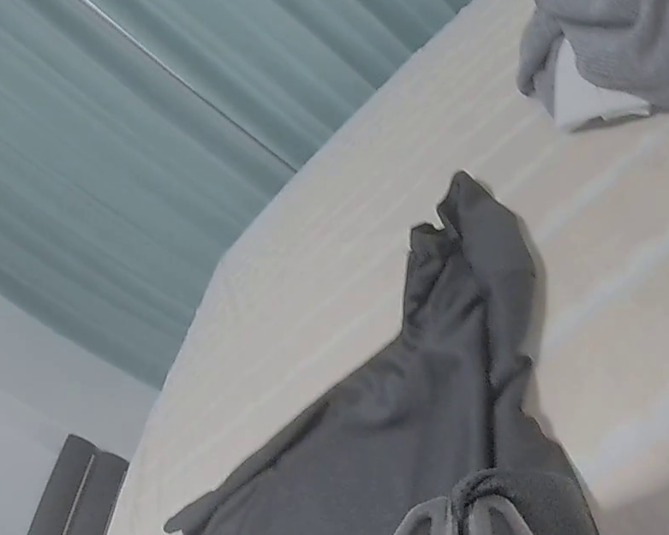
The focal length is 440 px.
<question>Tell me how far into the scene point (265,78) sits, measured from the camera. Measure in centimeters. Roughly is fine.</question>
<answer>It's about 147 centimeters away.</answer>
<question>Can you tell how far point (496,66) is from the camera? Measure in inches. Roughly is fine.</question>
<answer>The depth is 21 inches.</answer>
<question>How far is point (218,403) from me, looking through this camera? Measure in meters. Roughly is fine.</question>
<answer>0.63 meters.</answer>
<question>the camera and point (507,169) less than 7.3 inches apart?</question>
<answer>Nope.</answer>
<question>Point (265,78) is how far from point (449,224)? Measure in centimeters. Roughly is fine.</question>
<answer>Roughly 133 centimeters in a straight line.</answer>
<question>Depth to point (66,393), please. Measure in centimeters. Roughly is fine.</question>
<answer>The depth is 223 centimeters.</answer>
